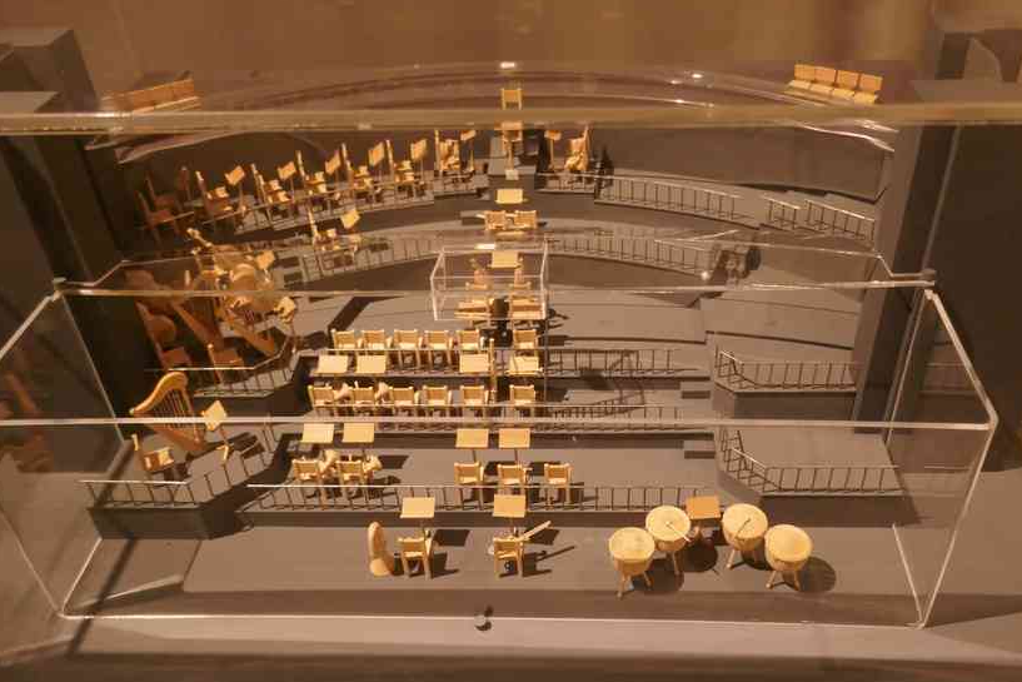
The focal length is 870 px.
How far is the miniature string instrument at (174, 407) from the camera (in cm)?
73.8
